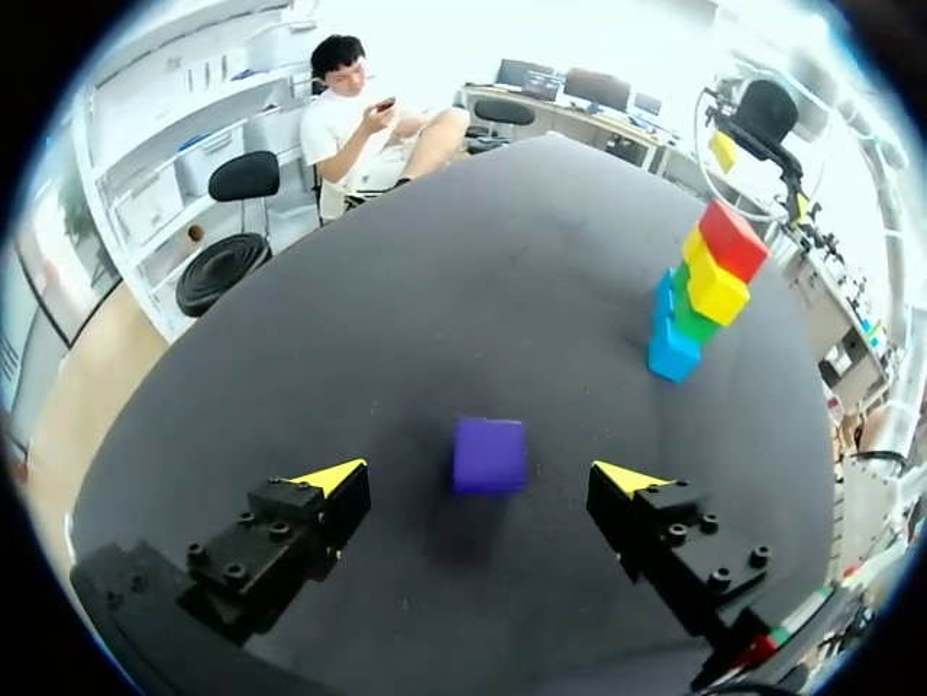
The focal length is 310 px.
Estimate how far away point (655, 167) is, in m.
1.85
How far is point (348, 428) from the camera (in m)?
0.15
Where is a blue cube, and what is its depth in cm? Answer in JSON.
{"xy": [674, 354], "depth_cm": 18.2}
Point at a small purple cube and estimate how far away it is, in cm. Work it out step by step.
Location: (490, 464)
Opposite edges: (455, 455), (525, 455)
Span in the image = 525 - 455 = 70 px
True span ≈ 3.0 cm
Depth = focal length × true span / span in the image = 310 × 3.0 / 70 = 13.3 cm
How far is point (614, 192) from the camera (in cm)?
42.2
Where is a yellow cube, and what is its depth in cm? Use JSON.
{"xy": [719, 293], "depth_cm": 14.0}
